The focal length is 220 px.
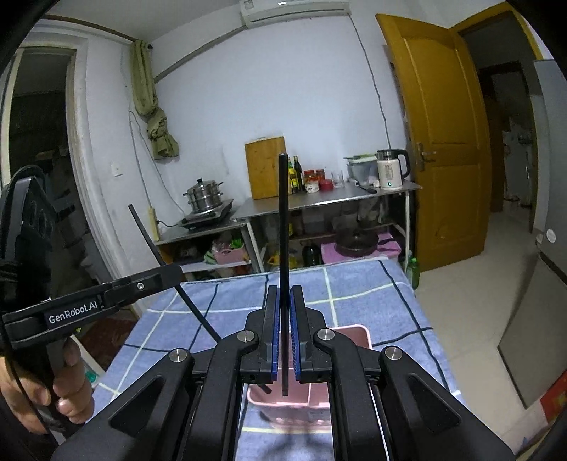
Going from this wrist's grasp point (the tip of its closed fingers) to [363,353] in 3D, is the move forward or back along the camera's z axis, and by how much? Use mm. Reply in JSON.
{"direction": "back", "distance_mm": 58}

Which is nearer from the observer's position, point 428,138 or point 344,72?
point 428,138

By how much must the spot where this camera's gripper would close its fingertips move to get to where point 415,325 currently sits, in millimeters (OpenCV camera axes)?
(259, 131, 210)

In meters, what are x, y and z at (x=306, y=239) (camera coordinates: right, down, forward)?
(0.185, 0.005, 1.604)

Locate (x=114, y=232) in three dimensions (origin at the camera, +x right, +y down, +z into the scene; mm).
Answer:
(-1026, -37, 1059)

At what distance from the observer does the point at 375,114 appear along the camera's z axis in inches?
52.91

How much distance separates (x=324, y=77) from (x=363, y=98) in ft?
1.095

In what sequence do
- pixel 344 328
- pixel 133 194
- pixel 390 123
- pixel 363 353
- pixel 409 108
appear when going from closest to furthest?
pixel 363 353
pixel 344 328
pixel 409 108
pixel 133 194
pixel 390 123

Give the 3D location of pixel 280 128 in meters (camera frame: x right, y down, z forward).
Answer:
(-0.007, -0.818, 1.472)

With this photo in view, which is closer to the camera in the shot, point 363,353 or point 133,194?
point 363,353

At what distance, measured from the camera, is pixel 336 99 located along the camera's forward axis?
1339mm

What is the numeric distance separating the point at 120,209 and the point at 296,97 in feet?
4.730

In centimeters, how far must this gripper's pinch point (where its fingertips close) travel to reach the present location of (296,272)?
49.2

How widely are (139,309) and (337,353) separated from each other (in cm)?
161.1

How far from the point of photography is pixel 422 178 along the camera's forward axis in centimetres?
116.4

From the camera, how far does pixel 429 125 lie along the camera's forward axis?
102.1 cm

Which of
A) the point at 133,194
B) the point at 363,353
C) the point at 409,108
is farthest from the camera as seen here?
the point at 133,194

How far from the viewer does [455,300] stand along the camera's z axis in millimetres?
1070

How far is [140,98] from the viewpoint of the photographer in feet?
3.731

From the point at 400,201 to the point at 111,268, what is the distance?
6.776ft

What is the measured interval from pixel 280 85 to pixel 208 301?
5.036 feet

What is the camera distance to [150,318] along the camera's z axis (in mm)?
550

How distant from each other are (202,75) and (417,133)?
1657 mm

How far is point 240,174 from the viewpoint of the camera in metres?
1.634

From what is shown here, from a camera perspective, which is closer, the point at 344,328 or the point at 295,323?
the point at 295,323

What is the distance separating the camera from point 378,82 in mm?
1229

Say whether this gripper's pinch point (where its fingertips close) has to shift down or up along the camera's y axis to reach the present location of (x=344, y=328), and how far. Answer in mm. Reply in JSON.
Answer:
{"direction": "down", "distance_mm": 76}
